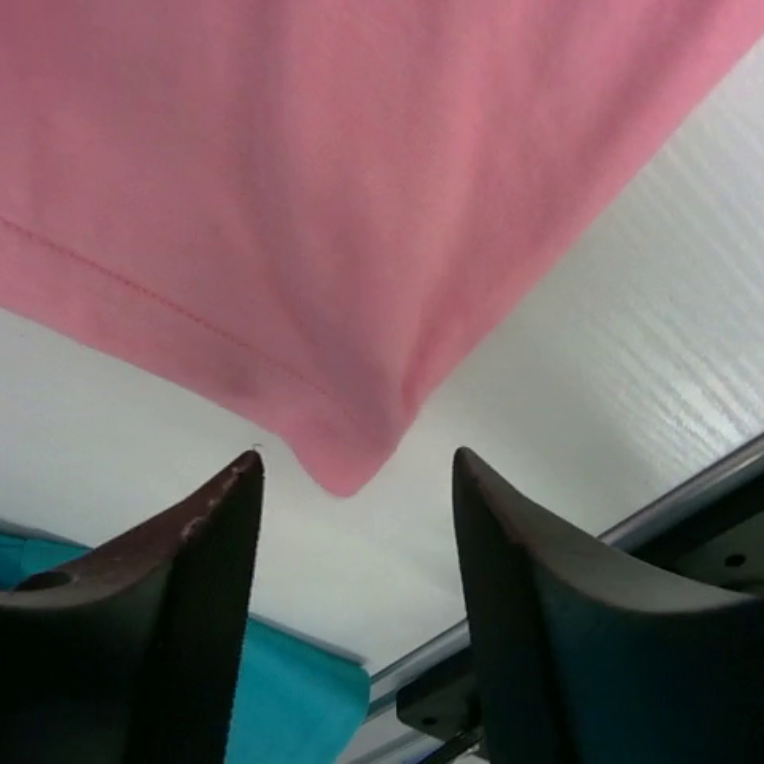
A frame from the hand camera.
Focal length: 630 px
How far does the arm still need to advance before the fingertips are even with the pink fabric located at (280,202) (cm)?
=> 4.2 centimetres
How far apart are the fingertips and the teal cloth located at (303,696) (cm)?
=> 15.1 centimetres
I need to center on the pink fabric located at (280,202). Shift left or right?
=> left
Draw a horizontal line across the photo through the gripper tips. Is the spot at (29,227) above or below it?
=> above
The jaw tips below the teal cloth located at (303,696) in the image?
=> no
